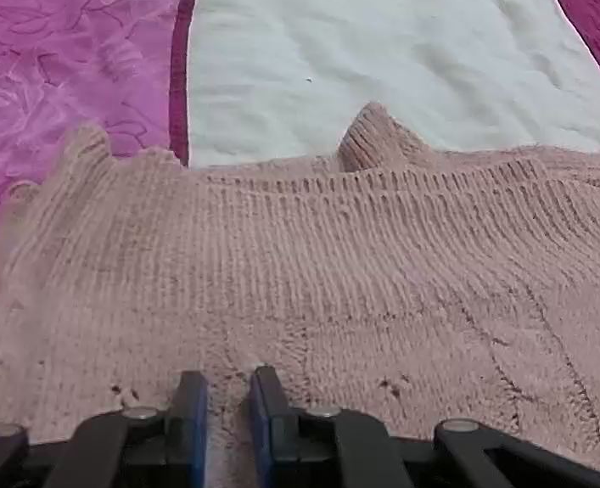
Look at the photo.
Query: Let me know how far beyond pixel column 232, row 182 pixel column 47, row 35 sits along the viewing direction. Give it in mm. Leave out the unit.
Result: 99
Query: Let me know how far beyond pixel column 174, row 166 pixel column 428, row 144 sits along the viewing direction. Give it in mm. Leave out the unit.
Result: 74
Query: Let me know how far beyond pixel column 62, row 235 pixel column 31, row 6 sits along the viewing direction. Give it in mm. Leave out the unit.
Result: 165
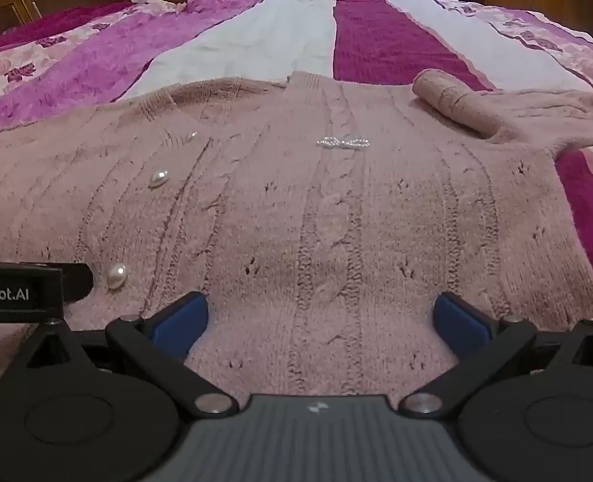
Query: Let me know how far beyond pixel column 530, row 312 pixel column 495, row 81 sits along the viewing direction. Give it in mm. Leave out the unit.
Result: 225
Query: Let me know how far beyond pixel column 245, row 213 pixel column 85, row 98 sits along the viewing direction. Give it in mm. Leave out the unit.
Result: 242
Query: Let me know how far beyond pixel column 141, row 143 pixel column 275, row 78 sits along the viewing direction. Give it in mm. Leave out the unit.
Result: 135
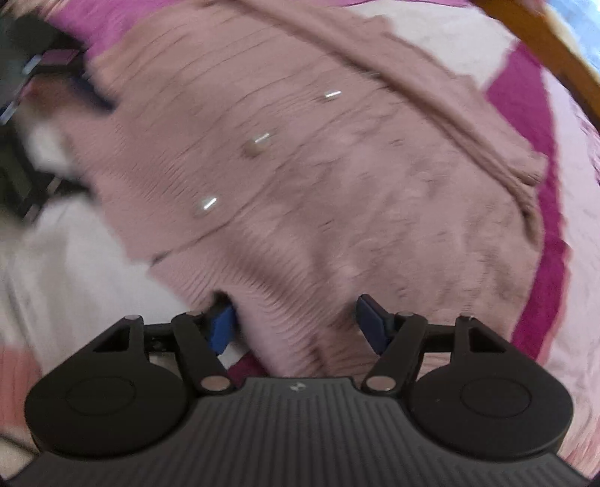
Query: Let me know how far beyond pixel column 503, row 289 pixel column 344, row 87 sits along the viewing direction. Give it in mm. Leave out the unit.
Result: 53
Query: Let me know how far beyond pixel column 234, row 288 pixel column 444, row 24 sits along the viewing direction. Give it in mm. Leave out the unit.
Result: 317
